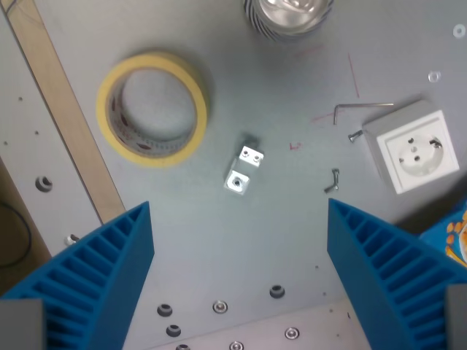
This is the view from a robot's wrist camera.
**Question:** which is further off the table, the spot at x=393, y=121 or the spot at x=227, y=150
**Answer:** The spot at x=393, y=121

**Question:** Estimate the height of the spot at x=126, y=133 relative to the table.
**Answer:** Around 25 millimetres

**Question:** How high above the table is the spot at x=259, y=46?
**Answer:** Around 0 millimetres

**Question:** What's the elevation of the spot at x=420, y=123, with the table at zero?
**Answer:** Around 44 millimetres

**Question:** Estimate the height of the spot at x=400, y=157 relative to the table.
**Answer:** Around 44 millimetres

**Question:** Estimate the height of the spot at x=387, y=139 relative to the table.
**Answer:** Around 44 millimetres

